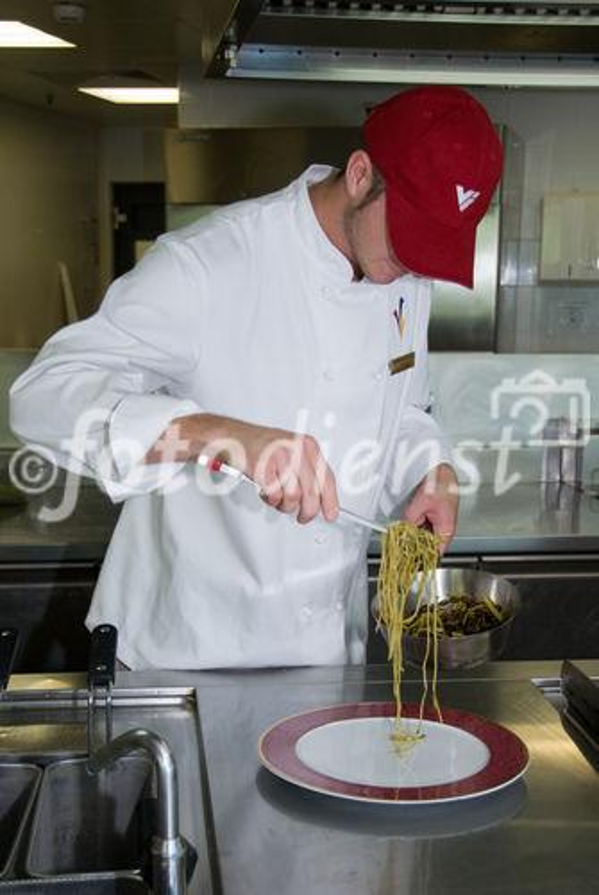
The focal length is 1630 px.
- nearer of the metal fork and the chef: the metal fork
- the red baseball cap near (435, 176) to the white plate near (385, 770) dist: 0.7 metres
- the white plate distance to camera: 1.8 metres
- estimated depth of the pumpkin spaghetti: 2.1 metres
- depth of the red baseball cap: 2.1 metres
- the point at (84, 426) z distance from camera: 2.0 metres
